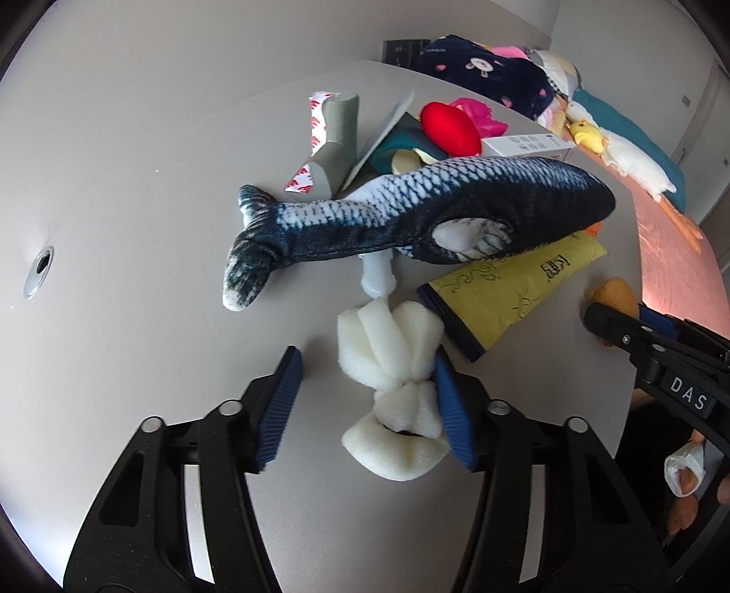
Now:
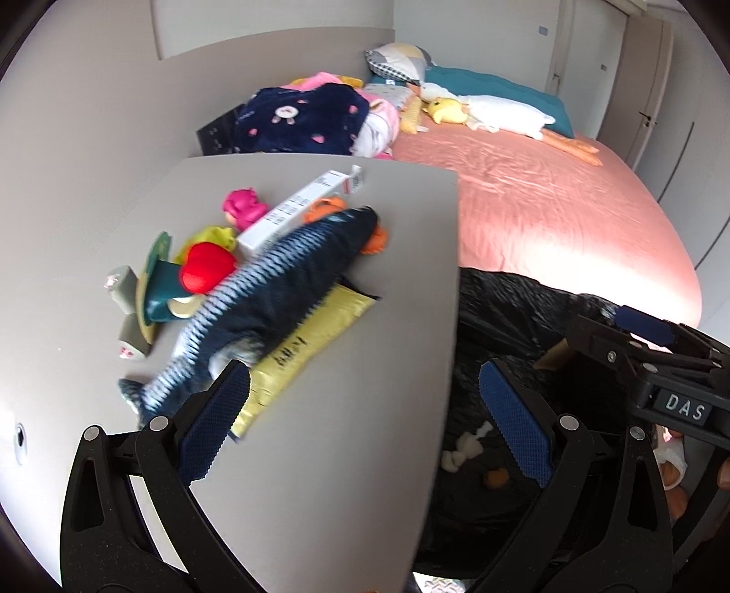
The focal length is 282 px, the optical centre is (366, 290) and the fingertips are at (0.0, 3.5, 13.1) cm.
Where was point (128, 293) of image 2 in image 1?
[346, 120]
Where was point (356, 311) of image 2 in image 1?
[597, 254]
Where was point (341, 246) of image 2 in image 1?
[597, 202]
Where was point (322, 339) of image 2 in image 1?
[576, 267]
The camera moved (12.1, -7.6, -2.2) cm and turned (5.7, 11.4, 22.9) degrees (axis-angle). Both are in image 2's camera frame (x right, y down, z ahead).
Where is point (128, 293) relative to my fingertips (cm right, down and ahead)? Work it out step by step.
Match in image 1: (346, 120)
Lens distortion: too large to triangulate
Depth ≈ 17.3 cm
Right of the camera ≈ -19.9 cm
Down from the camera ≈ 0.3 cm
Offset = (right, down, depth) - fingertips = (-19.9, 0.3, 17.3) - (0.0, 3.5, 13.1) = (-19.9, -3.2, 4.2) cm
Is that point where the fingertips would close? no
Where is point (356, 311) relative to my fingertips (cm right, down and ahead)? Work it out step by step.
Match in image 1: (597, 254)
Lens distortion: too large to triangulate
Depth ≈ 20.2 cm
Right of the camera = (x - centre x) * depth / focal length = (356 - 366) * 20.2 / 282 = -0.7 cm
Down from the camera = (y - centre y) * depth / focal length = (311 - 290) * 20.2 / 282 = 1.5 cm
Offset = (right, down, depth) - fingertips = (-0.7, 1.5, 20.2) - (0.0, 3.5, 13.1) = (-0.7, -2.0, 7.1) cm
Is that point where the fingertips would close? no
